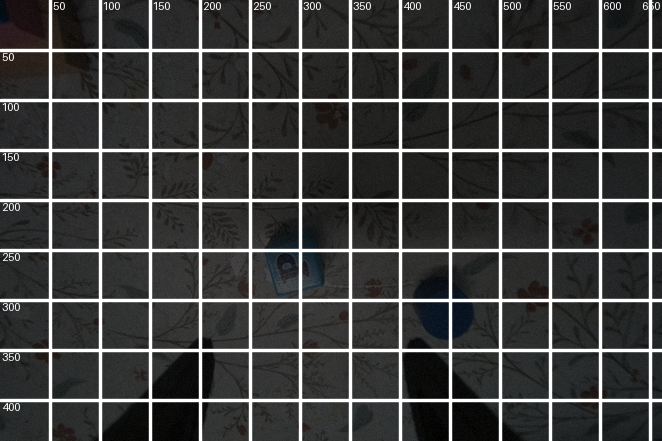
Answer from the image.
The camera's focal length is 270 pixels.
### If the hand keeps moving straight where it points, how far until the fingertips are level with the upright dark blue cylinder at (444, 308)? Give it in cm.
4.7

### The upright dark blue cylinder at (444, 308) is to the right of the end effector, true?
Yep

